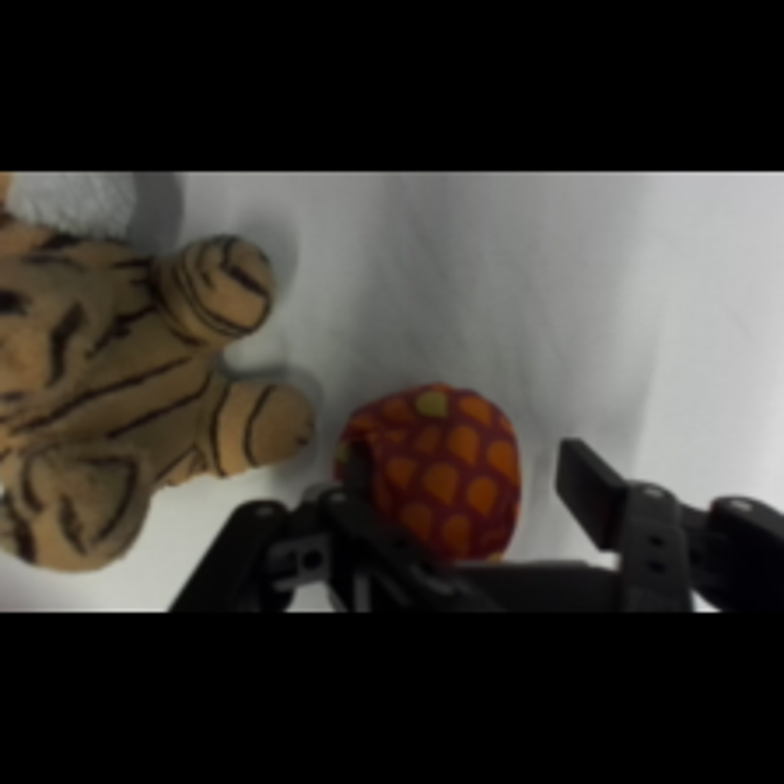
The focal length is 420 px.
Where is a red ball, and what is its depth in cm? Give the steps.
Pixel: (435, 470)
Edges: (362, 406), (516, 516)
Apparent size = √((516 - 362)² + (516 - 406)²) = 189 px
True size ≈ 6.1 cm
Depth = focal length · true size / apparent size = 420 · 6.1 / 189 = 13.6 cm
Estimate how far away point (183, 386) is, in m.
0.132
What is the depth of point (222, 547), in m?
0.092
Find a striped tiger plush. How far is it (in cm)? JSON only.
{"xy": [124, 404], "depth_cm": 11.6}
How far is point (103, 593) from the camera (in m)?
0.159
